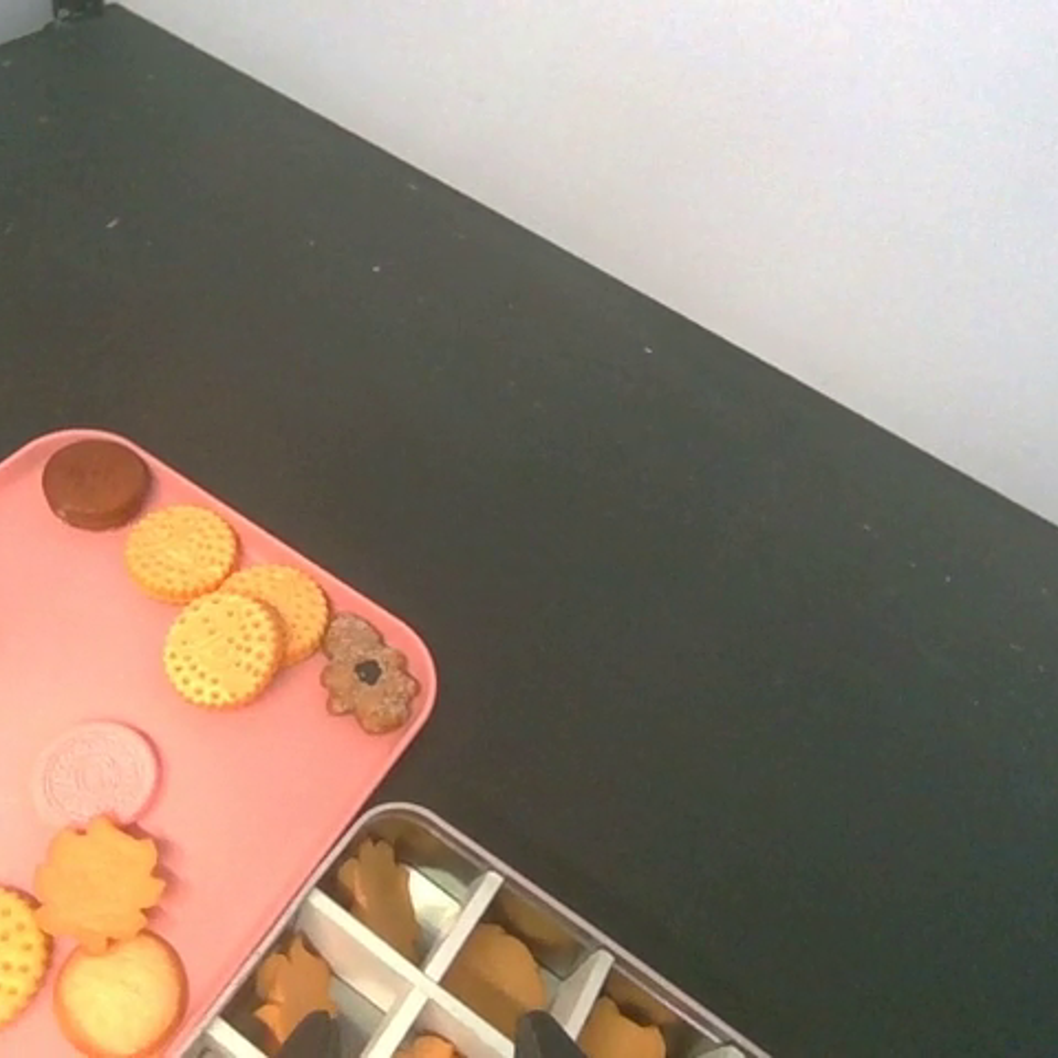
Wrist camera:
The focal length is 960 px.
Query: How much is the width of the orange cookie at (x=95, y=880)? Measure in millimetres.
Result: 39
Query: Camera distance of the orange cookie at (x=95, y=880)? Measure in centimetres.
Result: 32.2
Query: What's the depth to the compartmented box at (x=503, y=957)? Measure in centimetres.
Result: 32.4
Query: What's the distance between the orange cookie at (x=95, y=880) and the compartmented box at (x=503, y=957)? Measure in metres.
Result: 0.141
